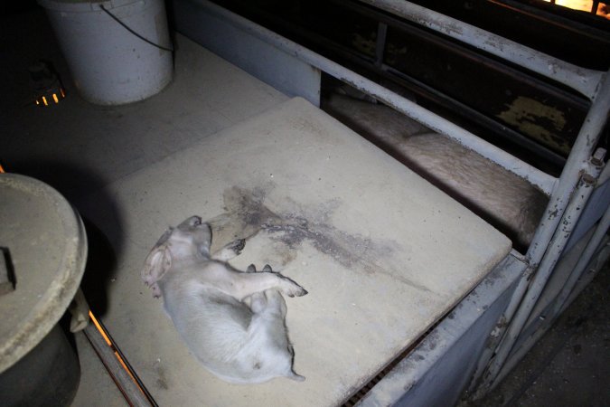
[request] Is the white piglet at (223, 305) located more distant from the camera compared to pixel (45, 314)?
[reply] Yes.
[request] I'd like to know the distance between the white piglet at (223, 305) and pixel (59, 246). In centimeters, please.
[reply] roughly 27.7cm
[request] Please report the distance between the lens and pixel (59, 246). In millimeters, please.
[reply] Pixel (59, 246) sits about 736mm away.
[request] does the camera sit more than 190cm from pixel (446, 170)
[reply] No.
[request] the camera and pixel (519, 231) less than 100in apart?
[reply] Yes.
